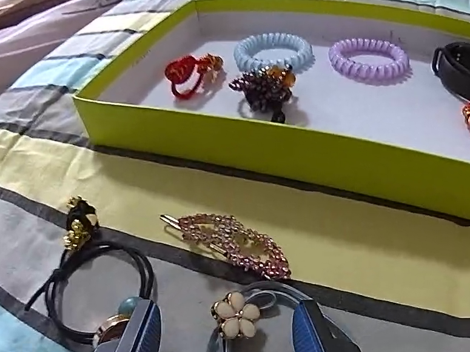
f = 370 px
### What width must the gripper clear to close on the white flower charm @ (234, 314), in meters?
approximately 0.017 m

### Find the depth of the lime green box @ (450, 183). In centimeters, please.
approximately 12.5 cm

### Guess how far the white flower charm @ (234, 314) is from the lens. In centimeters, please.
approximately 12.1 cm

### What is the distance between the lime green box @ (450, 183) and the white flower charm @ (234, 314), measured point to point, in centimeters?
approximately 9.6 cm

